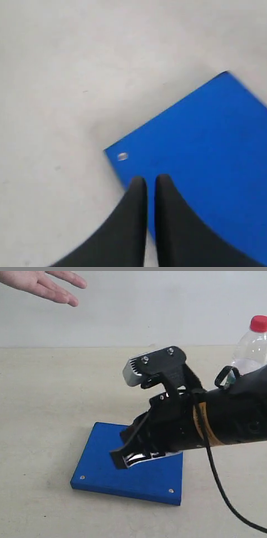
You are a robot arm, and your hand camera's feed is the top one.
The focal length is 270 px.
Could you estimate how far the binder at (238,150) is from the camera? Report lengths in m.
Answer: 0.248 m or so.
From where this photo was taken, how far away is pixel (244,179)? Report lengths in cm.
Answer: Around 23.8 cm.
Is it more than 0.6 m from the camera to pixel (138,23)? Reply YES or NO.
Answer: NO.
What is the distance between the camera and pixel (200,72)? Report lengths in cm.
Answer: About 31.3 cm.
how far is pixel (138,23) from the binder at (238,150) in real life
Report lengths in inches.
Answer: Best guess: 8.9 in.
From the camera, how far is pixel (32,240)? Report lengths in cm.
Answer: Around 28.2 cm.
